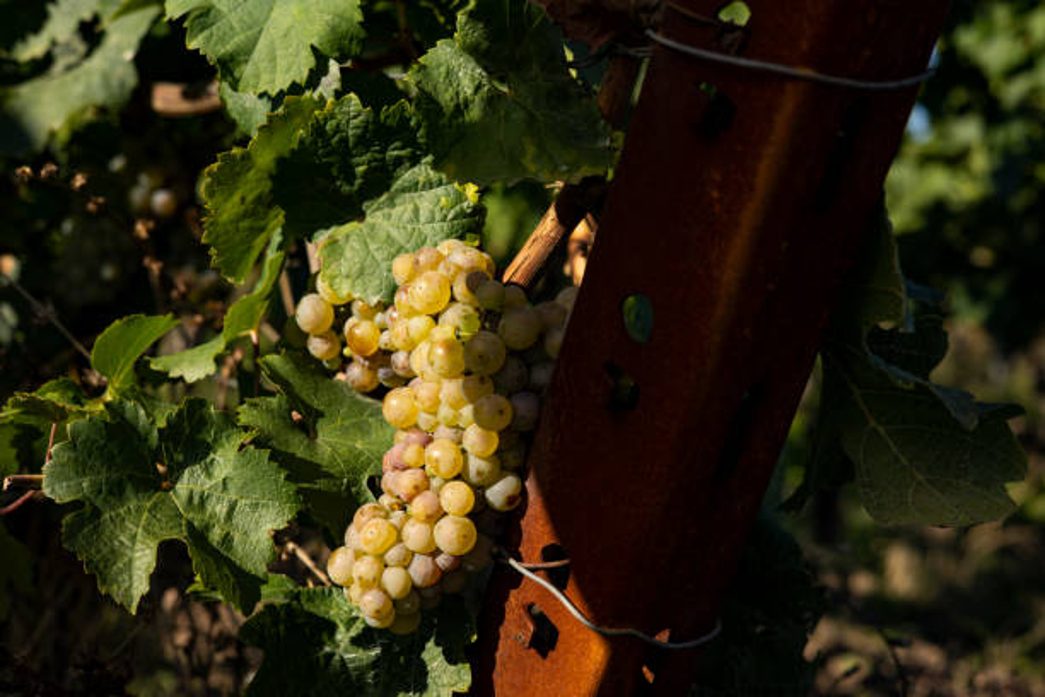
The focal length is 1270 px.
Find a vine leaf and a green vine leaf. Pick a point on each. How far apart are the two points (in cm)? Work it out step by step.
Vine leaf: at (909, 409), depth ≈ 46.5 cm
Green vine leaf: at (168, 499), depth ≈ 48.6 cm
Gap in the image plane ≈ 28.0 cm
Depth gap = 48.6 − 46.5 = 2.1 cm
Straight-line distance = √(gap in the image plane² + depth gap²) = √(28.0² + 2.1²) = 28.1 cm
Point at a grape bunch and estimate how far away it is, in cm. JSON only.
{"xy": [437, 421], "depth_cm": 46.9}
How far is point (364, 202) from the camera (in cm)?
49.2
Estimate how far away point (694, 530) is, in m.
0.44
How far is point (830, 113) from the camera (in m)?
0.39
